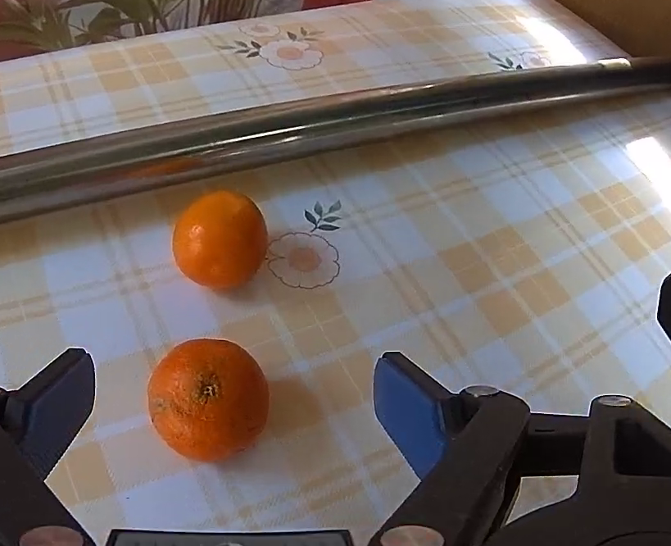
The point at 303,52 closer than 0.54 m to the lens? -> Yes.
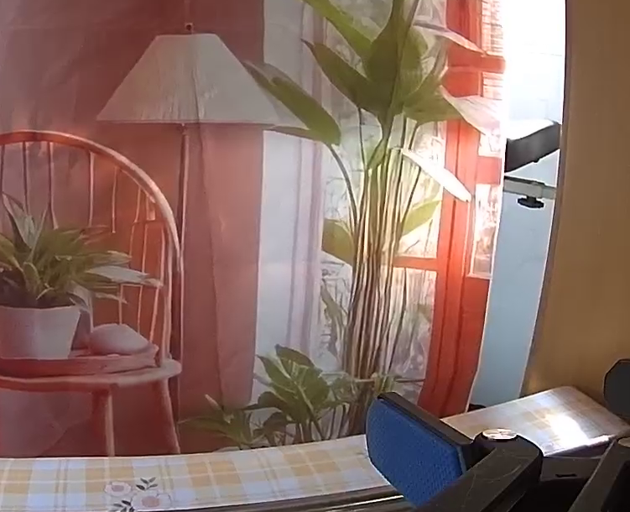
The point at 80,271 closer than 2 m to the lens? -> Yes.
